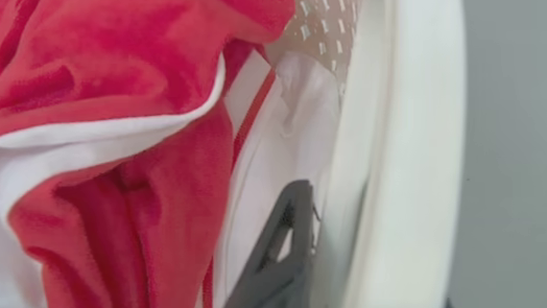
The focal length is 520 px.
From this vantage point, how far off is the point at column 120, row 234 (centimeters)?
16.3 centimeters, roughly.

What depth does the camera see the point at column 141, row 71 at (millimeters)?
I'd estimate 160 millimeters.

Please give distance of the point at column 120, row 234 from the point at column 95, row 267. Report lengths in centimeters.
It comes to 1.1 centimeters.

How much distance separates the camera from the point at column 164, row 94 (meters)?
The camera is 0.158 meters from the point at column 164, row 94.

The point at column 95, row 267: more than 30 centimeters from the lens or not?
No.

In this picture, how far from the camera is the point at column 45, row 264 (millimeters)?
152 millimeters, roughly.

